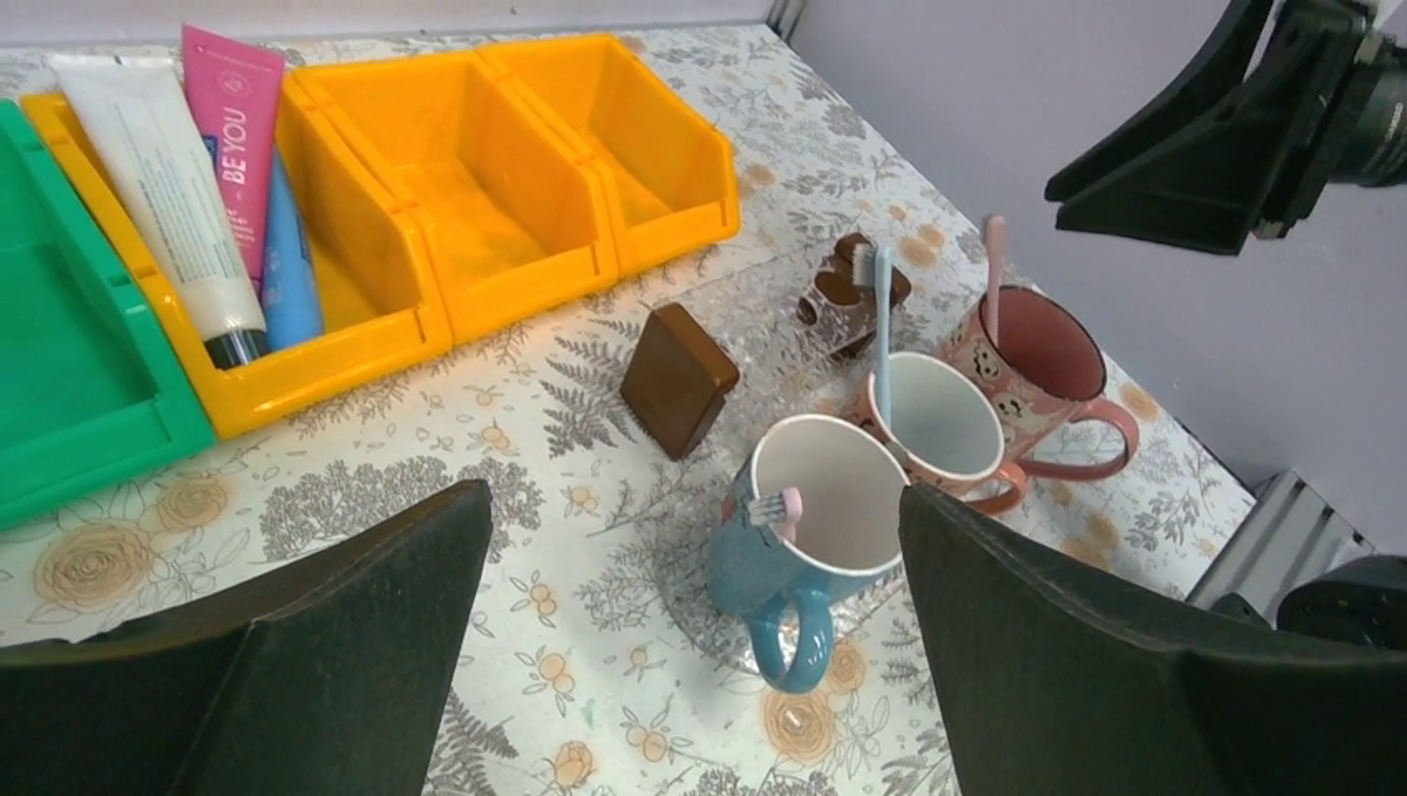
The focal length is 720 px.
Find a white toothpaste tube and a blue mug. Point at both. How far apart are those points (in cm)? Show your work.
White toothpaste tube: pixel (125, 95), depth ≈ 34.2 cm
Blue mug: pixel (774, 576), depth ≈ 31.3 cm
Offset across the image ≈ 38.5 cm
Depth offset = 34.2 - 31.3 = 2.9 cm
Distance = √(offset across the image² + depth offset²) = √(38.5² + 2.9²) = 38.6 cm
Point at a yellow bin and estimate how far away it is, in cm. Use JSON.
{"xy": [364, 294], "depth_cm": 42.1}
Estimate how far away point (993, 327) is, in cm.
41.6
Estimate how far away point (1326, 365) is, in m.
0.613
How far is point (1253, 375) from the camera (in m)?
0.655
